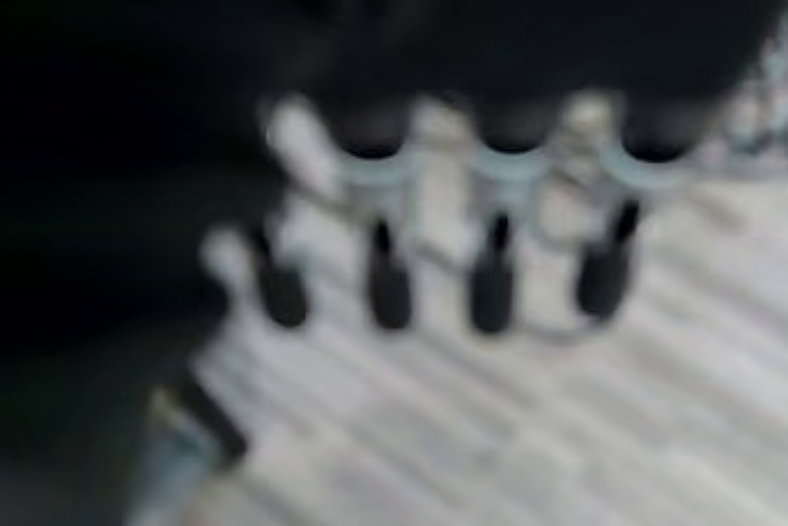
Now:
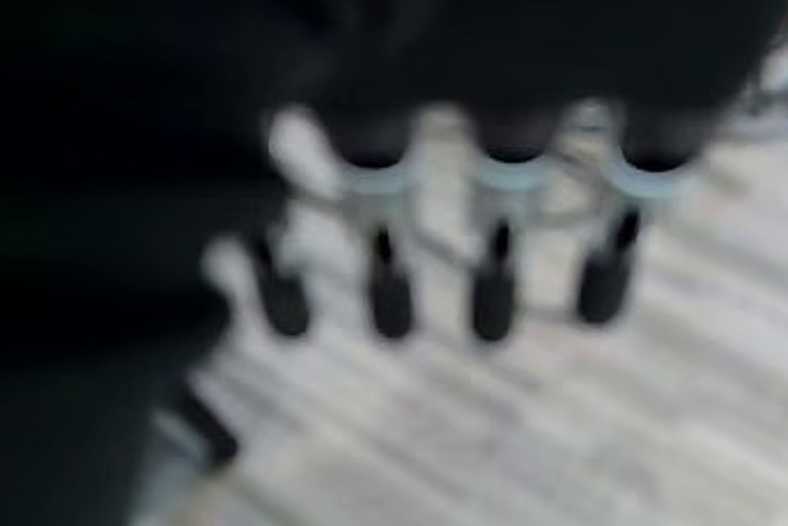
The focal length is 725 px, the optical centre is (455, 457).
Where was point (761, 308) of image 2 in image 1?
[746, 343]
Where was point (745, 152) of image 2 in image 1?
[742, 189]
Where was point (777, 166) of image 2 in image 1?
[771, 205]
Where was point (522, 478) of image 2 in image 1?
[516, 492]
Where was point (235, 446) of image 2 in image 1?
[245, 446]
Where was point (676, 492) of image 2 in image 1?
[657, 513]
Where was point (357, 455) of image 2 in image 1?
[361, 461]
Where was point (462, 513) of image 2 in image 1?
[459, 522]
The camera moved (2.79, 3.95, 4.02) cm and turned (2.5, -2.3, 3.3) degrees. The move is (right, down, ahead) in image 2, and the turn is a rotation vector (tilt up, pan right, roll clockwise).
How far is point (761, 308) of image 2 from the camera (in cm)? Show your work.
Same point in image 1: (746, 343)
Lens distortion: small
Without the rotation = (746, 343) rotated by (-2.5, 2.3, -3.3) degrees = (772, 356)
Disparity in y = 356 - 308 = 48 px
Pixels from centre = 356 - 457 = -101 px
Depth = (focal length * move down - pixels from centre * move ahead) / disparity = (725 * 3.95 - (-101) * 4.02) / 48 = (2863.75 - (-406.02)) / 48 = 3269.77 / 48 = 68.1 cm
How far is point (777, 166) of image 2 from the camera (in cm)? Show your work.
Same point in image 1: (771, 205)
Lens distortion: small
Without the rotation = (771, 205) rotated by (-2.5, 2.3, -3.3) degrees = (787, 217)
Disparity in y = 217 - 166 = 51 px
Pixels from centre = 217 - 457 = -240 px
Depth = (focal length * move down - pixels from centre * move ahead) / disparity = (725 * 3.95 - (-240) * 4.02) / 51 = (2863.75 - (-964.8)) / 51 = 3828.55 / 51 = 75.1 cm
